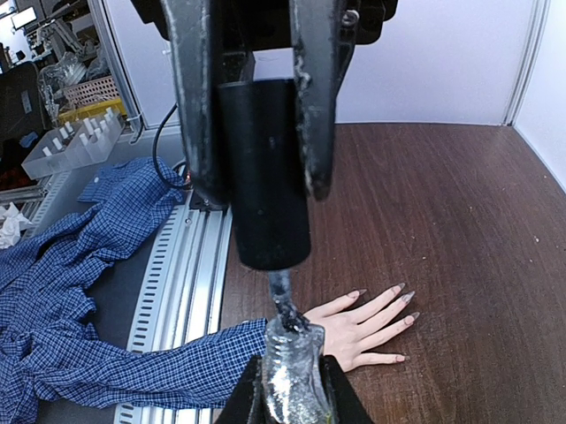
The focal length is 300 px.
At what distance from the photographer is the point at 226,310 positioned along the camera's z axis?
1.232ft

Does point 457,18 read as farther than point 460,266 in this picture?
Yes

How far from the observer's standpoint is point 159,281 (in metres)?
0.41

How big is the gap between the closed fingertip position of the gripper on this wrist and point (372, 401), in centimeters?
26.8

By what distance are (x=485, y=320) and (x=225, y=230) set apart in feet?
1.34

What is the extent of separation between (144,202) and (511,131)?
871 millimetres

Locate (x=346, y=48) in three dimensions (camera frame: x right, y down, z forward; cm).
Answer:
(2.0, -5.5, 9.1)

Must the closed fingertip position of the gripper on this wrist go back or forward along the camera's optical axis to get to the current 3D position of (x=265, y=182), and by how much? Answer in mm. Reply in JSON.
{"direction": "back", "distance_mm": 41}

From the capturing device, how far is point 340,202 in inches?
19.30

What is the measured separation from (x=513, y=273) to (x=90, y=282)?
0.66 meters

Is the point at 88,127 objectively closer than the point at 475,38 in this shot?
No

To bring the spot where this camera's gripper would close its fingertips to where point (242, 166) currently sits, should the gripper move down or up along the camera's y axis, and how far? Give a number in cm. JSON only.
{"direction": "up", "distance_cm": 6.2}

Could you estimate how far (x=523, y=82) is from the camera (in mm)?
573

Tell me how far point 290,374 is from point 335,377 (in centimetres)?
1.3

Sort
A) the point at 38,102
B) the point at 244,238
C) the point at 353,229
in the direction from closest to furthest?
the point at 244,238, the point at 353,229, the point at 38,102

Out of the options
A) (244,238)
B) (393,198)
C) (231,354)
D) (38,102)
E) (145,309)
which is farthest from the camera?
(38,102)

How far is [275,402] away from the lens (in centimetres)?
6.4

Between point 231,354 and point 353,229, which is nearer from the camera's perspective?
point 231,354

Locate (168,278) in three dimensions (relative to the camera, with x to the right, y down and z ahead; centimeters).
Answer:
(-17.4, 10.1, 40.9)

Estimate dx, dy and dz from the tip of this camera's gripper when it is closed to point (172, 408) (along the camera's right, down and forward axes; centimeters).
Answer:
(-13.6, 17.9, 19.0)

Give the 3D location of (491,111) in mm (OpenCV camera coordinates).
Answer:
(564, -271, 666)

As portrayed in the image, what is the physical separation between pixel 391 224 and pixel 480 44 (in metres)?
0.52

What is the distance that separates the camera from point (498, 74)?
585 mm

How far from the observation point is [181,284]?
401mm

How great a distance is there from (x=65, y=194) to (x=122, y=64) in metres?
0.34

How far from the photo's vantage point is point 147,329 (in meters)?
0.35

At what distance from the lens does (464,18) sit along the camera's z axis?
499mm
